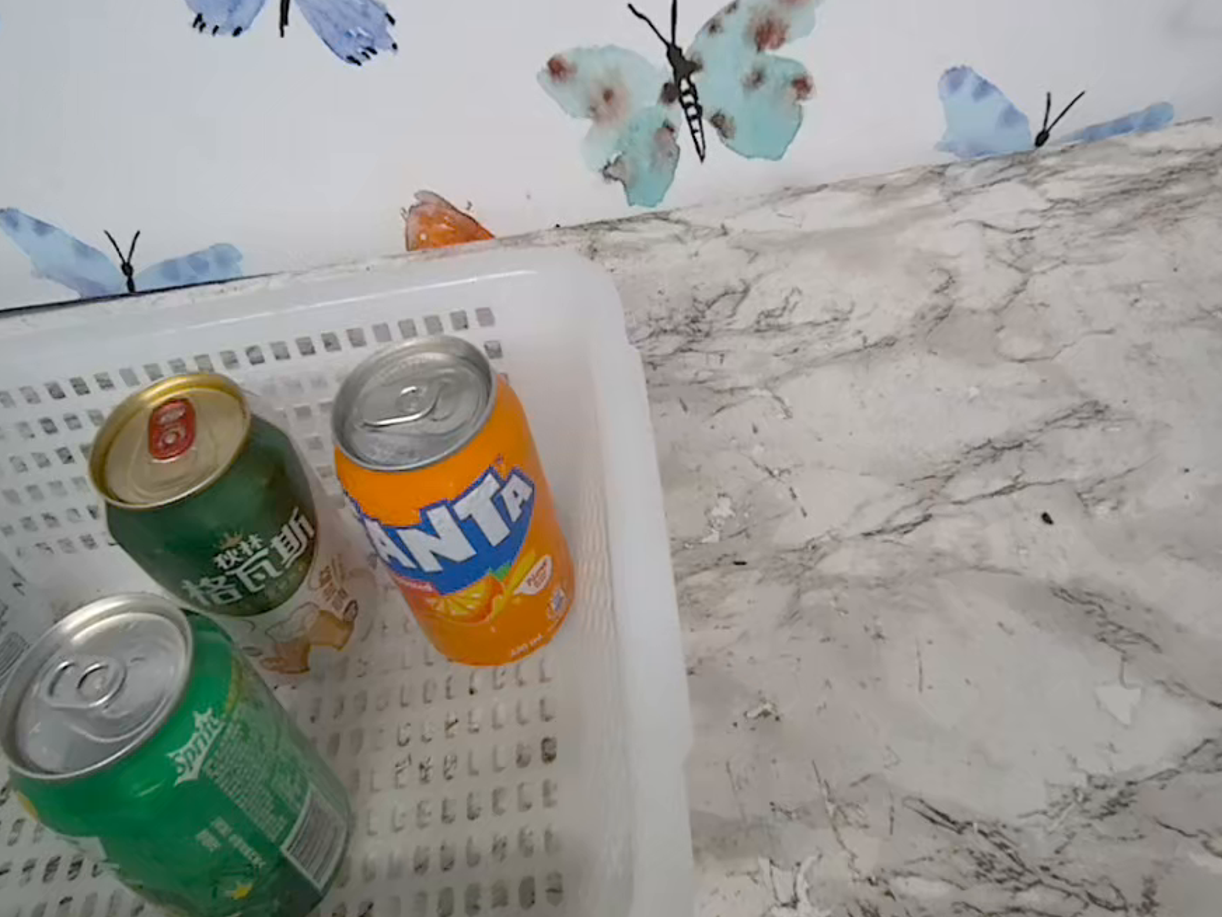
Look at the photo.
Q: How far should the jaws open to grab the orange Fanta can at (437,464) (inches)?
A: 2.4
